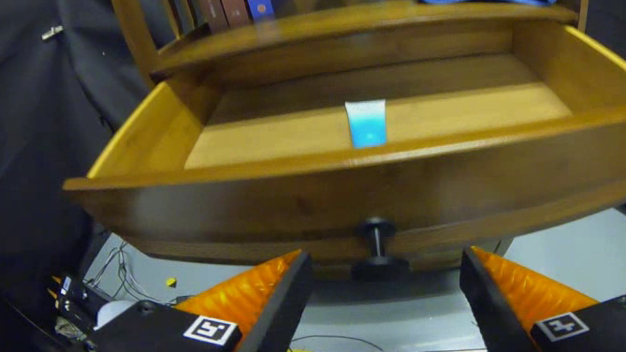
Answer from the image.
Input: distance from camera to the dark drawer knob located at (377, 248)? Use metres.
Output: 0.18 metres
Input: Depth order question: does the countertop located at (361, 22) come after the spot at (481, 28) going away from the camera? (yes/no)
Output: no
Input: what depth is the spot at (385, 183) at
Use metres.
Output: 0.16 metres
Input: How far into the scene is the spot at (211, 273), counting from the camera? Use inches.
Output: 43 inches
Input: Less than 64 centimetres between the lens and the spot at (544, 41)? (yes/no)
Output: yes
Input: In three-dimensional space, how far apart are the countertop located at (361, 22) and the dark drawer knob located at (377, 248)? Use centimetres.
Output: 26 centimetres
